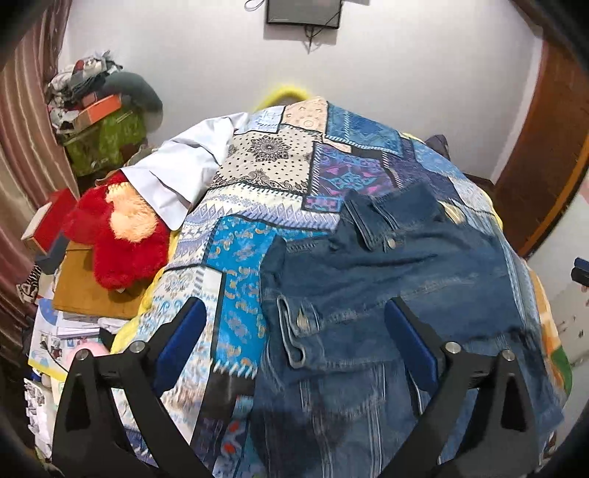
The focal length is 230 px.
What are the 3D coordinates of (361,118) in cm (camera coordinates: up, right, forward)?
(40.7, 23.0, 67.6)

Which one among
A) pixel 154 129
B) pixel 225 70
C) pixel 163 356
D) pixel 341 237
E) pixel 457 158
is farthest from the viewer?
pixel 457 158

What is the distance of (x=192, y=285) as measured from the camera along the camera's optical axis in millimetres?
281

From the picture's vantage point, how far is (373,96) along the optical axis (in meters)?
1.222

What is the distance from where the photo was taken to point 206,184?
0.480 m

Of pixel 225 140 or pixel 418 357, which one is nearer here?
pixel 418 357

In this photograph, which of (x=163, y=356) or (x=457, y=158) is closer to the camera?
(x=163, y=356)

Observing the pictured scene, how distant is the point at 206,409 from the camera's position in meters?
0.178

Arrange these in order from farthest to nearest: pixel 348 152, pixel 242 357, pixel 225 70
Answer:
pixel 225 70 → pixel 348 152 → pixel 242 357

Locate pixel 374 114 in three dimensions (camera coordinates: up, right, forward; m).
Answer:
(0.844, 0.552, 1.327)

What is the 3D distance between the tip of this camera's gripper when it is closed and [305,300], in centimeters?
18.2

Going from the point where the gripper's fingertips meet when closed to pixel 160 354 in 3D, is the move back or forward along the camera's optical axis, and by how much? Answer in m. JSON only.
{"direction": "back", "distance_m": 0.067}

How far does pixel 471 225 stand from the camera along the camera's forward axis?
0.383 metres

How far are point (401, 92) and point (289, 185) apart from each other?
1.338 metres

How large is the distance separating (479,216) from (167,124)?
5.752ft

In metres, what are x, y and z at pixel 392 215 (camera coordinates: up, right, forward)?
(0.038, 0.174, 0.374)

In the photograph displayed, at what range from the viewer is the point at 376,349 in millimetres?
267

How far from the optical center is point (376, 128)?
661 millimetres

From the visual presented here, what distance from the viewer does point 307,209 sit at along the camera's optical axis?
426mm

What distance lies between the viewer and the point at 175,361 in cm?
7.1

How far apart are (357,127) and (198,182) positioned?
509 mm

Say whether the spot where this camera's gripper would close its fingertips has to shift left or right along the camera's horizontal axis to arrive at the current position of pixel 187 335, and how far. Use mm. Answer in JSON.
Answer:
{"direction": "left", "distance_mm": 47}

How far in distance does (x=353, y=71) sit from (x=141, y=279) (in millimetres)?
1491

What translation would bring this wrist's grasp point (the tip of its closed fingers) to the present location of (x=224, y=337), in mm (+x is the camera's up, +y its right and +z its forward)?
(-85, -84, 112)

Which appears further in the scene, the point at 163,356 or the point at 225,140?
the point at 225,140

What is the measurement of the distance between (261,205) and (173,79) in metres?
1.319

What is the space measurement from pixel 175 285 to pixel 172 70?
1.442m
